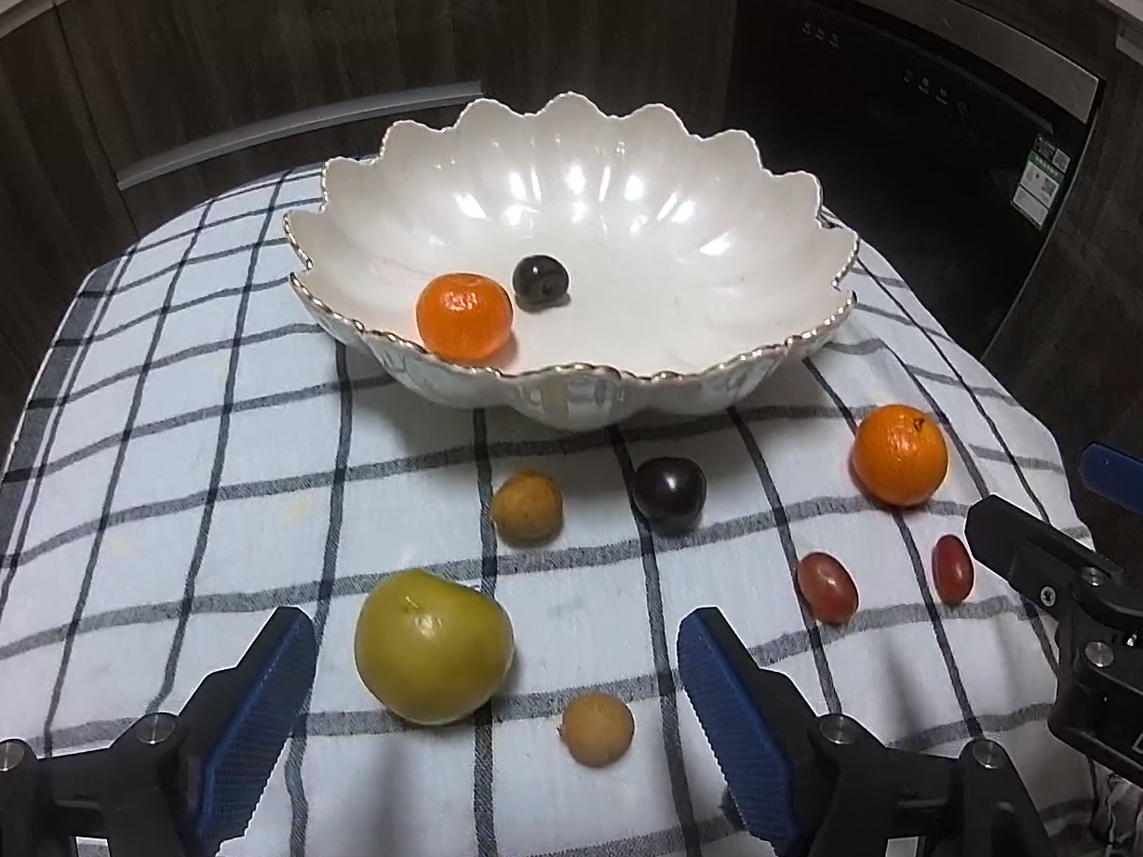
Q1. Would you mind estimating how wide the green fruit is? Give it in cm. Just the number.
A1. 4.5

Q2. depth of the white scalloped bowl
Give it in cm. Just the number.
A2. 30.2

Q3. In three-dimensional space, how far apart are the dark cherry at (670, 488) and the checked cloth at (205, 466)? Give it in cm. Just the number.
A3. 20.4

